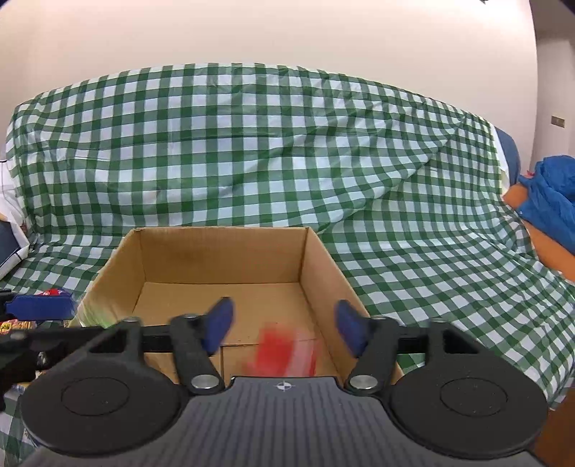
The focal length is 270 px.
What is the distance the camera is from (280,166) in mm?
635

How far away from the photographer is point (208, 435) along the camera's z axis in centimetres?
3.9

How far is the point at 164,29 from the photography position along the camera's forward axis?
0.540 meters

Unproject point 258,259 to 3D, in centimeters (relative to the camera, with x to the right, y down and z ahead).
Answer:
(-4.0, 2.9, 42.3)

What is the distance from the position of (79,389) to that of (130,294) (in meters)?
0.350

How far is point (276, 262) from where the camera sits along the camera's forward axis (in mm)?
431

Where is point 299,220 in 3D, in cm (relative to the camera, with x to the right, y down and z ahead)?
(3.1, -4.5, 57.2)

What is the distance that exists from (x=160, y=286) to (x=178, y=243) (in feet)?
0.290

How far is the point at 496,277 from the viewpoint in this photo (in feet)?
1.746

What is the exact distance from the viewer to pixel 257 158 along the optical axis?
61.7 cm

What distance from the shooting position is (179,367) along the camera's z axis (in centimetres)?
6.2

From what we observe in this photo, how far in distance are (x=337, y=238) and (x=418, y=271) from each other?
0.684 ft

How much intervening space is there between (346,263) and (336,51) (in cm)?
64.9

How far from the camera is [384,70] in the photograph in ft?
2.399

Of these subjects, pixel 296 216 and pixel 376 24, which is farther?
pixel 376 24

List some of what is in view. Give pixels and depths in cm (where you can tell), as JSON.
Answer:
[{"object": "red packet", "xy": [284, 350]}, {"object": "open cardboard box", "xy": [223, 259], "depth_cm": 41.4}]

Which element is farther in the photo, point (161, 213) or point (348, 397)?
point (161, 213)

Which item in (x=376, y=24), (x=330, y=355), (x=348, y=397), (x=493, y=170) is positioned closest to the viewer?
(x=348, y=397)
